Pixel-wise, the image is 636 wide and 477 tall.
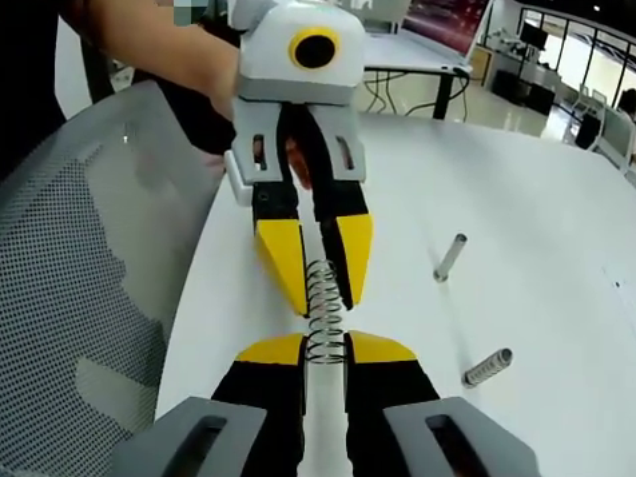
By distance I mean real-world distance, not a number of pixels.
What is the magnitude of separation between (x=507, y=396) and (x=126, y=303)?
0.343 meters

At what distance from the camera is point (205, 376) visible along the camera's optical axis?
192 millimetres

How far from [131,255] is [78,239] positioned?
0.058 m

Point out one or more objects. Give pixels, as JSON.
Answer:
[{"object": "mesh chair", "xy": [64, 297]}]

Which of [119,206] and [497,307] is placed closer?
[119,206]

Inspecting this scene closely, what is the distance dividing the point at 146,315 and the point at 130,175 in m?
0.137

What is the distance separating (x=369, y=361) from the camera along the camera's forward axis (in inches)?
3.46

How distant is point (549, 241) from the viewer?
314 millimetres

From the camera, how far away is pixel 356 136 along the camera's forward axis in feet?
0.560

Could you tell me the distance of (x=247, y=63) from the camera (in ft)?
0.438

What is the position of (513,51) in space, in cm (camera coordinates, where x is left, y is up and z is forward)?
(-343.6, 312.0, 320.3)

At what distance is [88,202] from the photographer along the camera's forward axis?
0.611ft

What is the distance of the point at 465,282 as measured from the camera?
26.7cm

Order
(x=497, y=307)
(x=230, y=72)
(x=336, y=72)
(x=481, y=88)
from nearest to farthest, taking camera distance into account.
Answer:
1. (x=336, y=72)
2. (x=230, y=72)
3. (x=497, y=307)
4. (x=481, y=88)

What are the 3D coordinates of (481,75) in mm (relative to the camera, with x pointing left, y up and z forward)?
(-2817, 2693, 3637)

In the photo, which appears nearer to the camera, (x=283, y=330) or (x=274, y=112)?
(x=274, y=112)

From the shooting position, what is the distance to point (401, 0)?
377.5 centimetres

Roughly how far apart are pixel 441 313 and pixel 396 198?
0.172 meters
